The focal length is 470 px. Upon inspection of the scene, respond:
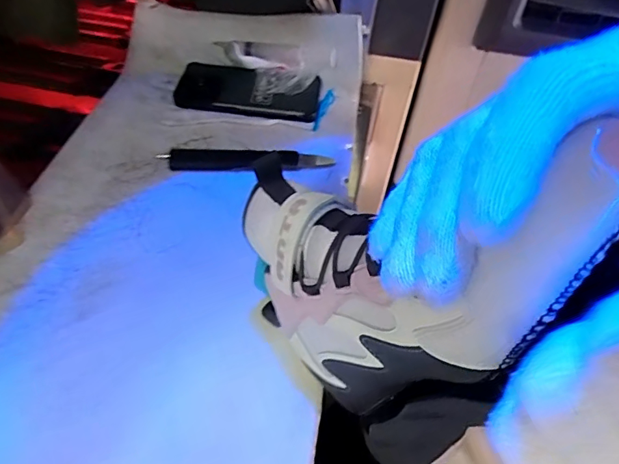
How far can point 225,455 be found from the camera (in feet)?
1.022

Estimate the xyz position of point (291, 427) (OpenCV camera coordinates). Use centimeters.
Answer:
(-1.3, 13.5, 32.4)

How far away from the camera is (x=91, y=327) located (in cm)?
35.3

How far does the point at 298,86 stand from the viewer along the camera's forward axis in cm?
54.9

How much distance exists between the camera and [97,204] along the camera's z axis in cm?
43.3

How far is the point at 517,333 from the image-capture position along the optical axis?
6.16 inches

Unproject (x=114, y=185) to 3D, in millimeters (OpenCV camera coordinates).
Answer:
(-190, -45, 456)

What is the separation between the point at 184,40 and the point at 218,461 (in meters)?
0.507

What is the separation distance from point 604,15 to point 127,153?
604mm

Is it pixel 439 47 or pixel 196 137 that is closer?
pixel 196 137

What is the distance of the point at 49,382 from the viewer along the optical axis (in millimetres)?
323

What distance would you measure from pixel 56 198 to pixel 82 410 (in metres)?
0.207

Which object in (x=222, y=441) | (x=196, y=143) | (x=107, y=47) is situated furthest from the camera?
(x=107, y=47)

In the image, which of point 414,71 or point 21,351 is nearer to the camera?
point 21,351

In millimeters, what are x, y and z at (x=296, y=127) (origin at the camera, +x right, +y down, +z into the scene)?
(-16, -118, 542)

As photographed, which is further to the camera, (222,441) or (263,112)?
(263,112)

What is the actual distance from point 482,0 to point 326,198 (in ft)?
1.661

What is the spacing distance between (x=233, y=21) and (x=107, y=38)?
0.828 ft

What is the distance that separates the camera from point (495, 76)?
2.257ft

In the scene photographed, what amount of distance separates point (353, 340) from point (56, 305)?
25.3cm

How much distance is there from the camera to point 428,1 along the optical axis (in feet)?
1.869

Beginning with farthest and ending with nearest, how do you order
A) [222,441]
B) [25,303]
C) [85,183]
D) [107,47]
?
[107,47] > [85,183] > [25,303] > [222,441]

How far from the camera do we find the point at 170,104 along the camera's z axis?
541 millimetres
